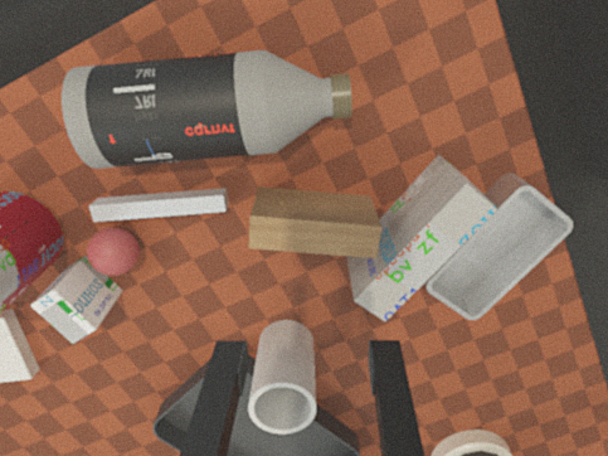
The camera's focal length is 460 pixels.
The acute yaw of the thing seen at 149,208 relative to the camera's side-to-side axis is 5°.
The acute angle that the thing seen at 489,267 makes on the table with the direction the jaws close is 52°.
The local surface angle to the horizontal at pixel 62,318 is 0°.
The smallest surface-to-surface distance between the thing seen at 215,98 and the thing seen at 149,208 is 1.5 inches.
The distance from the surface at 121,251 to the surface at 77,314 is 2.3 inches.
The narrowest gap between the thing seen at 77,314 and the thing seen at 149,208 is 1.7 inches.
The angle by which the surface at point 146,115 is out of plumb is 83°.
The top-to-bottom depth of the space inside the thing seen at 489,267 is 1.1 inches.
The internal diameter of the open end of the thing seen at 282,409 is 1.8 inches.
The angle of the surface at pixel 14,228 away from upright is 0°.
